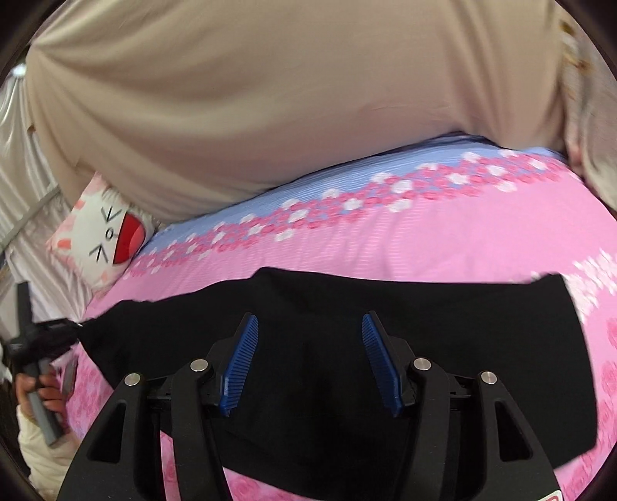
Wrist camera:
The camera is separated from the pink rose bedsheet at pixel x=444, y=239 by 0.266 m.
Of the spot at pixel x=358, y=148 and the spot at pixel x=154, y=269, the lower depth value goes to the spot at pixel x=358, y=148.
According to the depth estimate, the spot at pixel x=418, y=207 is 0.335 m from the camera.
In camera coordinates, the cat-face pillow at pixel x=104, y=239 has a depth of 0.575 m.
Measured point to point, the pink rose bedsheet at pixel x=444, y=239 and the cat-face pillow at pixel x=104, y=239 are 0.892 m apart.
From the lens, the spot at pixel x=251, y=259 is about 0.385 m away.
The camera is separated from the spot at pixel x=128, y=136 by 0.415 m.
